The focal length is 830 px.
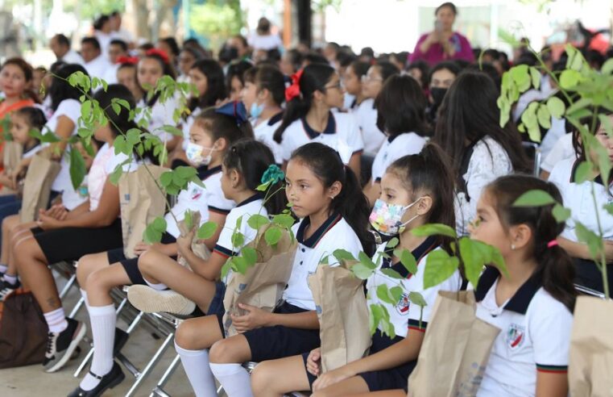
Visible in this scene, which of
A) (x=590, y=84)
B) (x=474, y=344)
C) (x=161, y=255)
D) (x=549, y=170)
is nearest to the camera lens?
(x=590, y=84)

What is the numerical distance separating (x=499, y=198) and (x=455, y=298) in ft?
0.98

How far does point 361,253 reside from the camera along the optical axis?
228 centimetres

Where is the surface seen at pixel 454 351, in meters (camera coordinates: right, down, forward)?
(0.36, 0.37, 2.01)

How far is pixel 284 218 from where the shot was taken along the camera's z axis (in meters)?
2.56

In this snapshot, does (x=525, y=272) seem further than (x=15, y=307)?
No

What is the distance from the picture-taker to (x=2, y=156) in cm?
535

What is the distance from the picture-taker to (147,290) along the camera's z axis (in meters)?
3.16

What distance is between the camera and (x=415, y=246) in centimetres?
254

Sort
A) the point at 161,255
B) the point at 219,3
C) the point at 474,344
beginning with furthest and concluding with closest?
the point at 219,3 > the point at 161,255 > the point at 474,344

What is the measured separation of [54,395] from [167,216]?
919 mm

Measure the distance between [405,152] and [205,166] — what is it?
0.95 meters

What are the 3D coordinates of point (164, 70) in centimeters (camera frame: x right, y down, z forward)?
(-105, -94, 612)

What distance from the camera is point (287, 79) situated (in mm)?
6078

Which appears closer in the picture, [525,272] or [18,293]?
[525,272]

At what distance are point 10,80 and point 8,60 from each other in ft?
0.79

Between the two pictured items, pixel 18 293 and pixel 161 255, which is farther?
pixel 18 293

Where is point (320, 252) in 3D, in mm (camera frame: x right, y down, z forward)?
(50, 187, 2852)

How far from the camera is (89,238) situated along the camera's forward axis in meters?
4.02

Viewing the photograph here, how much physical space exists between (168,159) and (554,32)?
932cm

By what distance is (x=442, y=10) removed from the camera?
7.55 meters

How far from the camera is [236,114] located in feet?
12.5

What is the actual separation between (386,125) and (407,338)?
1.91 metres
